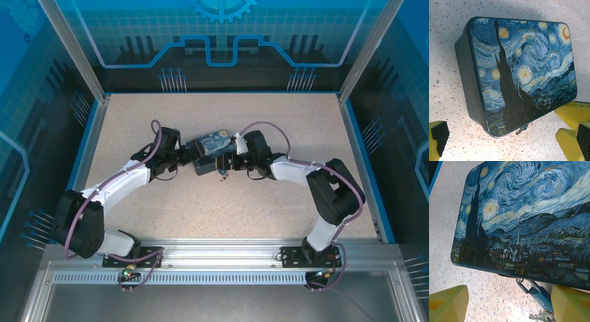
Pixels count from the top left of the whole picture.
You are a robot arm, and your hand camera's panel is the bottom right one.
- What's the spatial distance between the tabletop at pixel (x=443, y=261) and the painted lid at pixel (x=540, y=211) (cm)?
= 29.8
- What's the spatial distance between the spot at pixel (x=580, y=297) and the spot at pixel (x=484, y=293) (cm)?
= 17.2
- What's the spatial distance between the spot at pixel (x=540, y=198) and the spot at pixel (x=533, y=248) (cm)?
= 3.8
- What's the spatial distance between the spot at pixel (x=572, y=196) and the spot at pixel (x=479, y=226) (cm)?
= 9.1
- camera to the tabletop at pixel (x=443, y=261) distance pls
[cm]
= 31.9
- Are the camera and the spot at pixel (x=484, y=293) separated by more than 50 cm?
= No.
